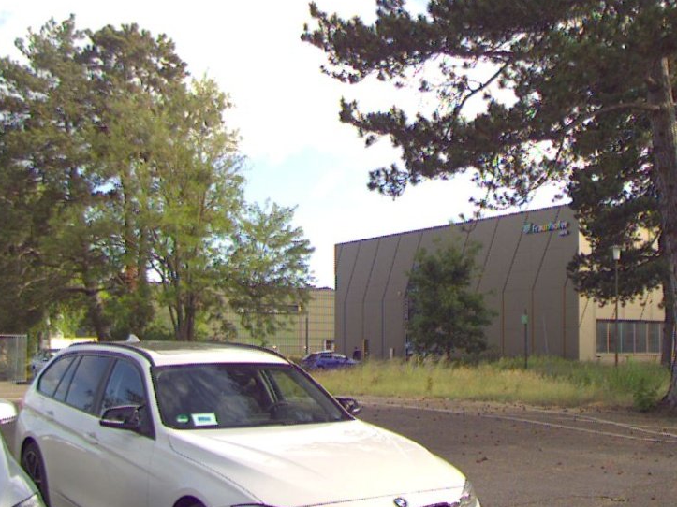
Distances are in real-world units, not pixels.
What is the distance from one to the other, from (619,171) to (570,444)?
1326 inches

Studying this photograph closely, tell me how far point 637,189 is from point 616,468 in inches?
1290

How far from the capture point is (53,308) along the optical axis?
57954mm

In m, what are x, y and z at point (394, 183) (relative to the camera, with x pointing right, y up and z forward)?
(1.19, 1.42, 19.83)

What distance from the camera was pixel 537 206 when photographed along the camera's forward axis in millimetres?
59550

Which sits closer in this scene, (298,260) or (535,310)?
(298,260)

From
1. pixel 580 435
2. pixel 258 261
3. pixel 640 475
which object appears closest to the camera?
pixel 640 475

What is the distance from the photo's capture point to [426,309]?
4698 cm

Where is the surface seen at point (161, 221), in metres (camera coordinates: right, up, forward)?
(-8.55, 1.47, 44.81)

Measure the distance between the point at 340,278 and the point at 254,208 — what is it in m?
34.4

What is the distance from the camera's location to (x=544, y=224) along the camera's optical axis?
193 ft

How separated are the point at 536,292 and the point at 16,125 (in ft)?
107

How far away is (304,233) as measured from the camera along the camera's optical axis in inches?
1740

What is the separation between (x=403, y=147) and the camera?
712 inches

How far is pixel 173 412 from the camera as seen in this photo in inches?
228

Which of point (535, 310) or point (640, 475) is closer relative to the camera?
point (640, 475)

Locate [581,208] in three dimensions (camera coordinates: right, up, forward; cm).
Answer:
(1251, 220, 4778)

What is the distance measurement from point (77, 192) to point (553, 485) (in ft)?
138

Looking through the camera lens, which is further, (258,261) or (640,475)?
(258,261)

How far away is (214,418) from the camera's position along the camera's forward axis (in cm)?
569

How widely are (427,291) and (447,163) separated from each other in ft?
106

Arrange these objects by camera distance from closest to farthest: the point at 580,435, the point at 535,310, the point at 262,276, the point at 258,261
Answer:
the point at 580,435, the point at 258,261, the point at 262,276, the point at 535,310

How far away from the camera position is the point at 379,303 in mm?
73467
